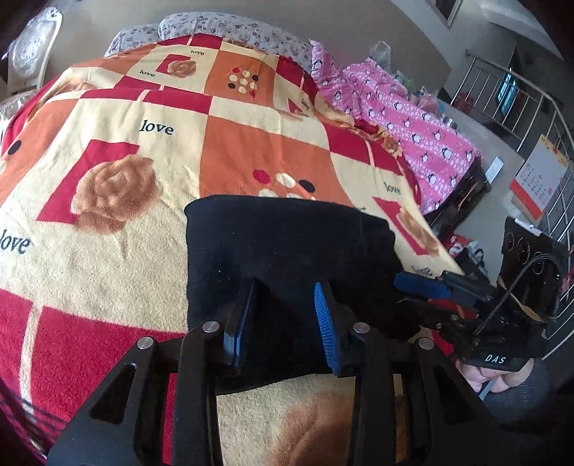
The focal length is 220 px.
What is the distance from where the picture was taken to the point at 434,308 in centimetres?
13.4

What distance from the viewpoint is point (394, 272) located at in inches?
7.37

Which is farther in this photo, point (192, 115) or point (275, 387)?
point (192, 115)

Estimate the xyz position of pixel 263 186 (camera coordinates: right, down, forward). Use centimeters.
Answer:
(-2.7, -6.2, 28.4)

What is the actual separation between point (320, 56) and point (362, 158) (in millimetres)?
791

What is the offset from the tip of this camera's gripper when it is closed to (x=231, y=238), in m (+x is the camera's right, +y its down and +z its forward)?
(-0.033, -0.032, 0.009)

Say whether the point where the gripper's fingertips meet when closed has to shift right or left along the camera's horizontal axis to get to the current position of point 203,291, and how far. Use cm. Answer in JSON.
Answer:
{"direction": "left", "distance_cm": 4.6}

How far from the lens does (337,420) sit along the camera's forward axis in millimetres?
114

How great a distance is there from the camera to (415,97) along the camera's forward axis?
1.09 m

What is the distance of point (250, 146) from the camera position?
330mm

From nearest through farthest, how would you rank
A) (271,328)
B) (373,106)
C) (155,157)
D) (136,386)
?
(136,386) → (271,328) → (155,157) → (373,106)

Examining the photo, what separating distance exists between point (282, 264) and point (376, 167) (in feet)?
1.51

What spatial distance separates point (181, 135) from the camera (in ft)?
0.90

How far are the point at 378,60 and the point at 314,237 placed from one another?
173.6 centimetres

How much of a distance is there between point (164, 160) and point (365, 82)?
1.36 metres

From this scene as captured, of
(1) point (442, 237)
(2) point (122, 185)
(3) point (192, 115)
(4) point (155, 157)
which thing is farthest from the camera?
(1) point (442, 237)

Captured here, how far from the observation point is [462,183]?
751 millimetres

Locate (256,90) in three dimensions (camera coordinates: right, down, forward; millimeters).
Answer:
(-99, -509, 661)

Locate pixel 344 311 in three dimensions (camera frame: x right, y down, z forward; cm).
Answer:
(2.7, 3.5, 9.3)

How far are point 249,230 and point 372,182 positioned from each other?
39.8 cm

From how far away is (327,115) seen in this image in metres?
0.96

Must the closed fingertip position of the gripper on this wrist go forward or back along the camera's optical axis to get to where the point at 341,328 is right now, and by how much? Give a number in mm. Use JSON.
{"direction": "back", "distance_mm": 49}

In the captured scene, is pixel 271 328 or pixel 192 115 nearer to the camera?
pixel 271 328

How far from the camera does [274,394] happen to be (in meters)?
0.12

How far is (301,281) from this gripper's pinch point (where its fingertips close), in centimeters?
1.2

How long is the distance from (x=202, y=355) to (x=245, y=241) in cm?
8.4

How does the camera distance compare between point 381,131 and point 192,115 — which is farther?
point 381,131
